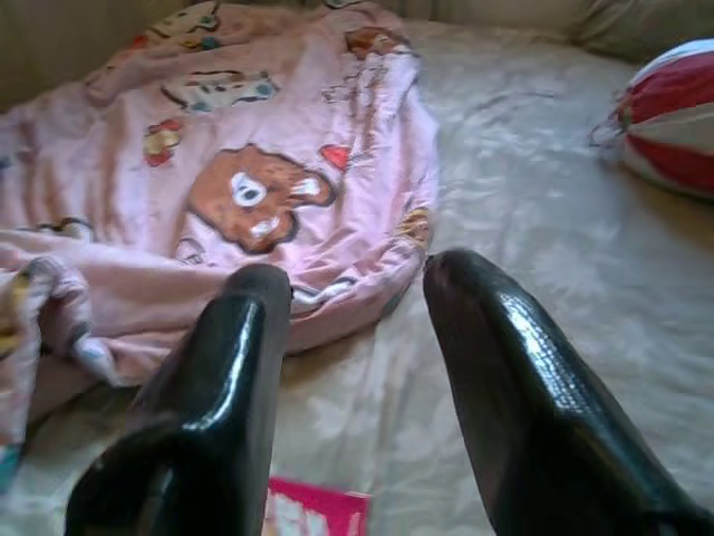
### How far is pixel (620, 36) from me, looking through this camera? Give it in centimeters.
It's about 100.7 cm away.

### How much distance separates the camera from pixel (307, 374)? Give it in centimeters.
43.1 cm or so.

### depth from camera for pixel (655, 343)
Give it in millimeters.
473 mm, roughly.

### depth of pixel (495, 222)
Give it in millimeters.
That's 606 mm.

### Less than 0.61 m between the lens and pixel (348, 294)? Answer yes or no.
yes

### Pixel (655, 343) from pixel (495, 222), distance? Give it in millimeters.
Approximately 232 mm.

